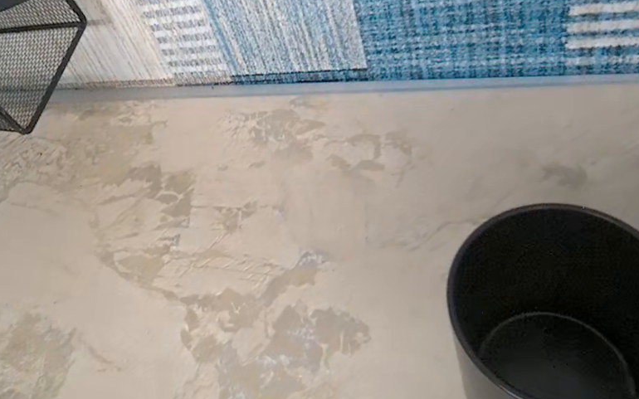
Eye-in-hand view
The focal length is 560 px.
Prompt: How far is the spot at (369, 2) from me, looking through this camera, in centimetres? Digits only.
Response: 43.5

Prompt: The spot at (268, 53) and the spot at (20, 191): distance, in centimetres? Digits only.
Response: 27.5

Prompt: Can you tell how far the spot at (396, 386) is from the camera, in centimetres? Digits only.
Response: 33.4

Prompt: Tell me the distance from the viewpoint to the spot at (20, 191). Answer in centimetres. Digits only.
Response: 51.3

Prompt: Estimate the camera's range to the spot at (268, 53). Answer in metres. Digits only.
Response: 0.498

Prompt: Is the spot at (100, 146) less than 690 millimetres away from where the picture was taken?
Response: yes

